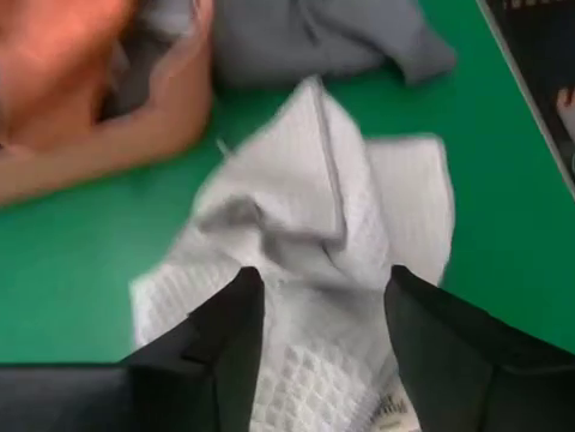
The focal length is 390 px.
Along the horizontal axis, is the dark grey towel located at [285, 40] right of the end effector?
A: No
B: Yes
A: No
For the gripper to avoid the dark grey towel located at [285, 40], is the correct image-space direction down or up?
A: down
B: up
A: down
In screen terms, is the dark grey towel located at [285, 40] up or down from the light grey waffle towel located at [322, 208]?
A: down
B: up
B: up
